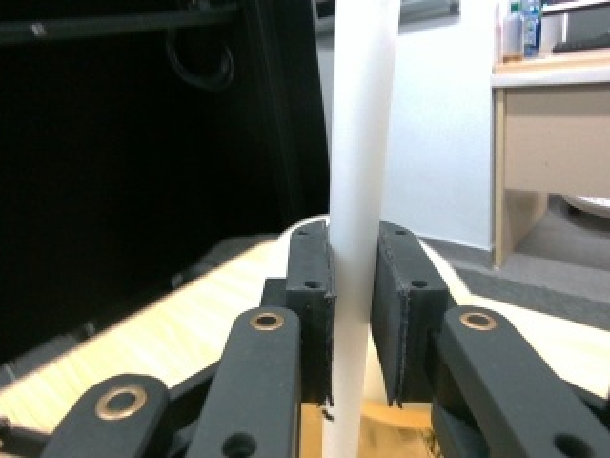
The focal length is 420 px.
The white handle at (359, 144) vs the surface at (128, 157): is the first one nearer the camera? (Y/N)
Y
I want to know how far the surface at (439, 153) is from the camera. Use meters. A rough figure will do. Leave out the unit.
1.5
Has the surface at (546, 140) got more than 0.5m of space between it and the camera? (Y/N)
Y
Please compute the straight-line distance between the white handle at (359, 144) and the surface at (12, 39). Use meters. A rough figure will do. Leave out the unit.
1.3
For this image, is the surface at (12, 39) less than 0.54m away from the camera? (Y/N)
N
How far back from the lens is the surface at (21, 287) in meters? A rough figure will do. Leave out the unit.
1.2
